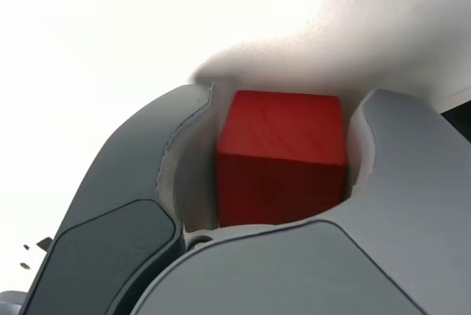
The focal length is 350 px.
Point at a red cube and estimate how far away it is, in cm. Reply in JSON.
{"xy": [281, 151], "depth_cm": 10.6}
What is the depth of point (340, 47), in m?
0.121
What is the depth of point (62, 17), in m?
0.139
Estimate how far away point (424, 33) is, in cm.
11.3
